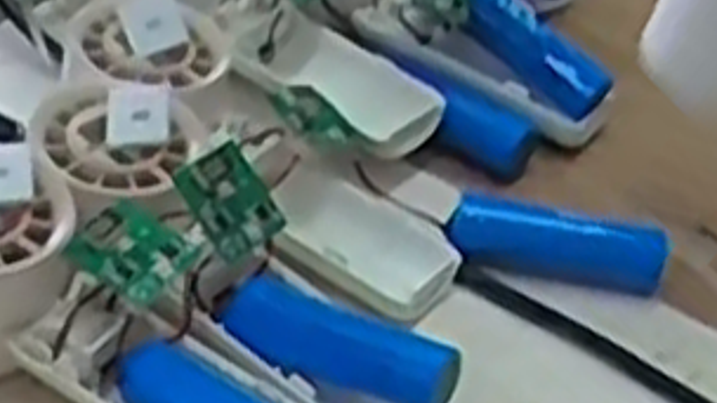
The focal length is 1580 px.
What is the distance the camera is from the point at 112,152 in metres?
0.510

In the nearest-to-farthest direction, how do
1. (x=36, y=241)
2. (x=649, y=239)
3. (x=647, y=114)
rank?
(x=36, y=241)
(x=649, y=239)
(x=647, y=114)

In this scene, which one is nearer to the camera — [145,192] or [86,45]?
[145,192]

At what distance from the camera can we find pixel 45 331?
461 mm

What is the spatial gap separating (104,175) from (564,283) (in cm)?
16.5

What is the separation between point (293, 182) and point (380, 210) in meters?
0.032

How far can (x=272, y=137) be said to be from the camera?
0.554 metres

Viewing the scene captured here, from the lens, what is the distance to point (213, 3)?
61.1 centimetres

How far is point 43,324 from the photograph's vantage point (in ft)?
1.516

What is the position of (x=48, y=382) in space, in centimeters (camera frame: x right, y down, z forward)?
(-9.2, 5.4, 46.3)

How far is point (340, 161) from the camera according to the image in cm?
55.6

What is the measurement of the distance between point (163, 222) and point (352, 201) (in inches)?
3.66

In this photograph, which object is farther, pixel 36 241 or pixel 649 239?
pixel 649 239

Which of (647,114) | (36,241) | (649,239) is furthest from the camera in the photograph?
(647,114)

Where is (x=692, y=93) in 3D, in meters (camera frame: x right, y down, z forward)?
(0.113, -0.037, 0.550)

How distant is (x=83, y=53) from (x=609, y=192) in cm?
21.2

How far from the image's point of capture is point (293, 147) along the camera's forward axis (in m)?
0.551

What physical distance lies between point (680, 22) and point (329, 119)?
4.83 inches

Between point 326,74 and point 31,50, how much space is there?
0.383 ft

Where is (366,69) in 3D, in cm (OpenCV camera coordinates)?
(0.3, -5.0, 60.7)

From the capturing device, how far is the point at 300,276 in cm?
51.1

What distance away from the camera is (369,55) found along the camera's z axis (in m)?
0.607

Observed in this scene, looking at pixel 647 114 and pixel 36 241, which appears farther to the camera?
pixel 647 114
